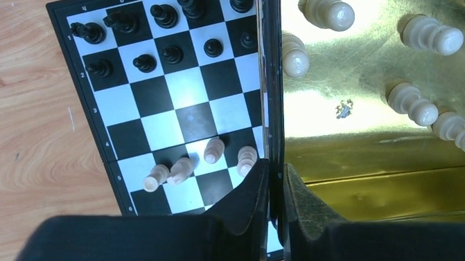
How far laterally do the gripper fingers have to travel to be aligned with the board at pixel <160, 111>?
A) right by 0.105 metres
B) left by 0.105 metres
B
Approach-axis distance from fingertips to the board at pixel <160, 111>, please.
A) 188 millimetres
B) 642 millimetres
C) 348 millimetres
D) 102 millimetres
D
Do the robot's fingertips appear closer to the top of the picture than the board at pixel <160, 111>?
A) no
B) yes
A
